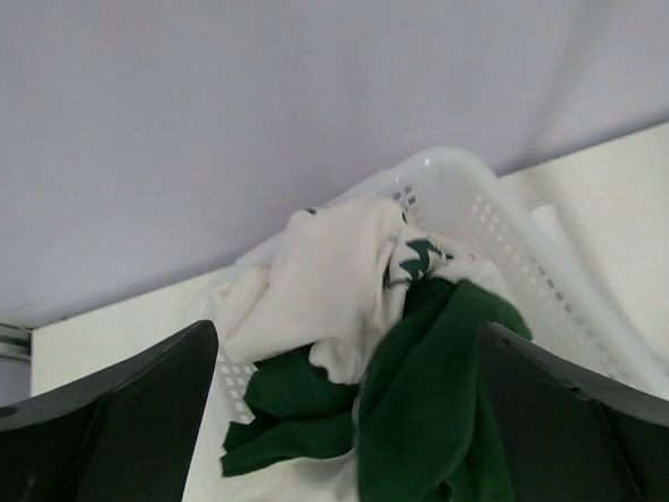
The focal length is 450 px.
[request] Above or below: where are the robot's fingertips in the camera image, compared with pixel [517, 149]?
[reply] below
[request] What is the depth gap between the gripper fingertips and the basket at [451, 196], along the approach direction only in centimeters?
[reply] 19
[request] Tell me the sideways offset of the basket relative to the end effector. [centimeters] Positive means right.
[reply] 8
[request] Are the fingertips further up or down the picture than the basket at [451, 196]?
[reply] down
